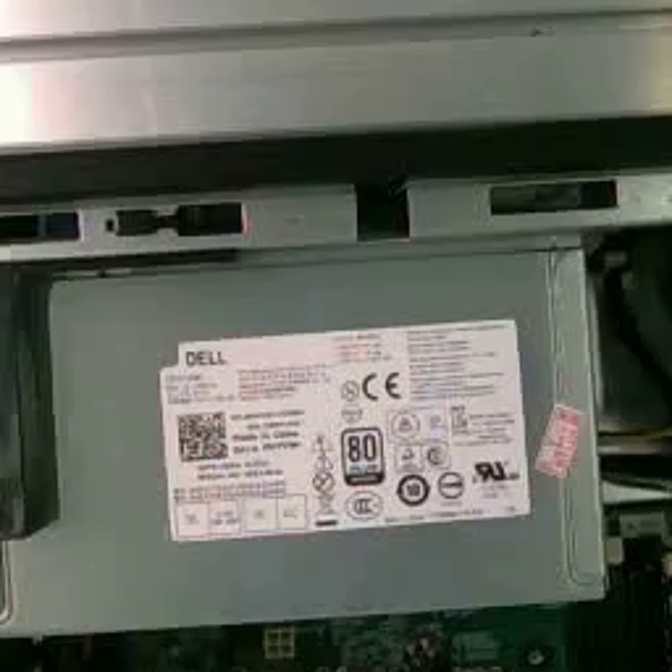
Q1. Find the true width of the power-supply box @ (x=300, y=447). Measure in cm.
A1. about 7.8 cm

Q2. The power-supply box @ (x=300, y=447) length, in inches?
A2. about 4.5 in

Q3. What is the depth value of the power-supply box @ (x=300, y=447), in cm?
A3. about 22.3 cm

